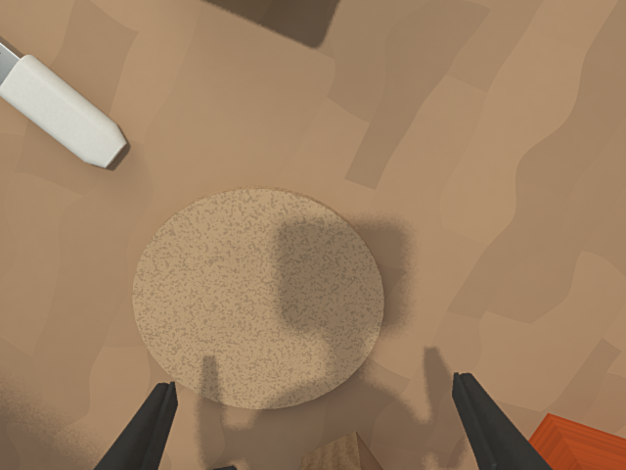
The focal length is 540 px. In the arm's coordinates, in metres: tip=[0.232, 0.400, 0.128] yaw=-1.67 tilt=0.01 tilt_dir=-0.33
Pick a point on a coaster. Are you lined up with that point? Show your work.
Coaster: pixel (258, 297)
Going straight down, the gripper lands at: (311, 299)
Error right in the image ≈ -0.019 m
Error up in the image ≈ 0.002 m
Image right, in the arm's axes = (cos(yaw), sin(yaw)) = (cos(-1.67), sin(-1.67)) = (-0.099, -0.995)
Image up, in the arm's axes = (-sin(yaw), cos(yaw)) = (0.995, -0.099)
Move = error right · image right + error up · image up = -0.019 · (-0.099, -0.995) + 0.002 · (0.995, -0.099) = (0.004, 0.019) m
New position = tip + move = (0.232, 0.400) + (0.004, 0.019) = (0.236, 0.419) m
Length of the move = √(0.004² + 0.019²) = 0.019 m
Lined up (within 0.02 m)? 0.019 < 0.02, so yes
